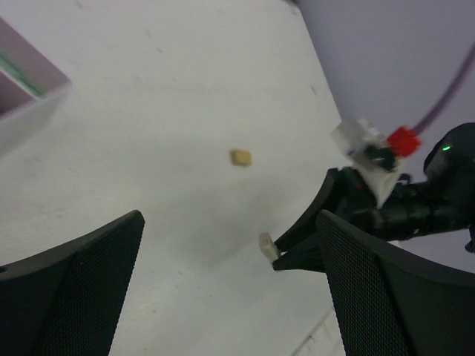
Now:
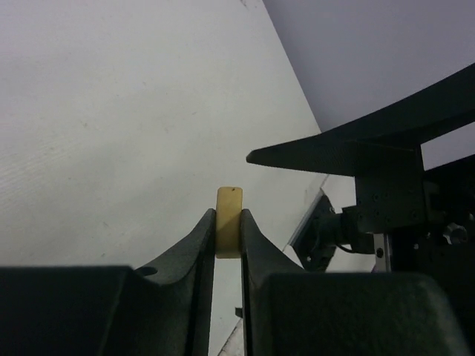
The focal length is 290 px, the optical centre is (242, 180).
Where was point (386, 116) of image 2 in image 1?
moved
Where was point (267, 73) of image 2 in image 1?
[329, 149]
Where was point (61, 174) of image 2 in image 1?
[165, 203]
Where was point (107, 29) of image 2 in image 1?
[212, 104]
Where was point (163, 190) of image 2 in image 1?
[232, 231]
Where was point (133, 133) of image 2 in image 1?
[217, 182]
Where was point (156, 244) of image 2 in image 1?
[220, 275]
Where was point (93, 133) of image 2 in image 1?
[190, 177]
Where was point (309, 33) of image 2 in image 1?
[370, 119]
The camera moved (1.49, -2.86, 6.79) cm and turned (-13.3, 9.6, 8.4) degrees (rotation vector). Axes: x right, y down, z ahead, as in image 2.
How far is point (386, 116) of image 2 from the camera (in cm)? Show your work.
Same point in image 1: it moved, so can't triangulate
Depth by eye ≈ 14.2 cm
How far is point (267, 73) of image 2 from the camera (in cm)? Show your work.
Same point in image 1: (329, 149)
Lens distortion: small
With the camera's turn undone = (329, 149) rotated by (13.3, -9.6, -8.4) degrees = (271, 71)
Disparity in x = 271 - 267 = 4 px, too small to triangulate
Depth by eye ≈ 61.3 cm
